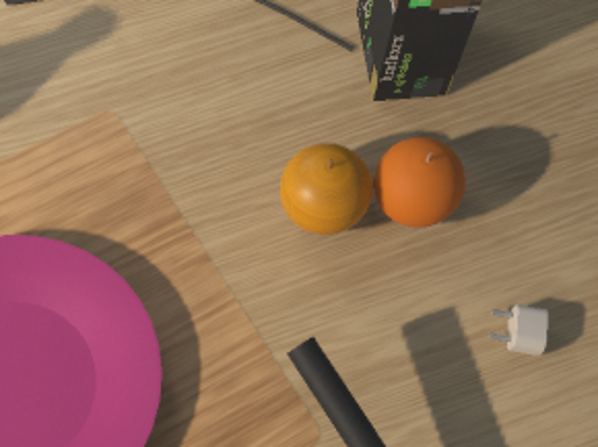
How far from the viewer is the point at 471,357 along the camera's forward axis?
26.40 inches

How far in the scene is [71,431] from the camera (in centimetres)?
61.8

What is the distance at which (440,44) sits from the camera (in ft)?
2.33

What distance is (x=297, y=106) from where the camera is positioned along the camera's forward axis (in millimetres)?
762

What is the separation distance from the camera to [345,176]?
66.1 cm
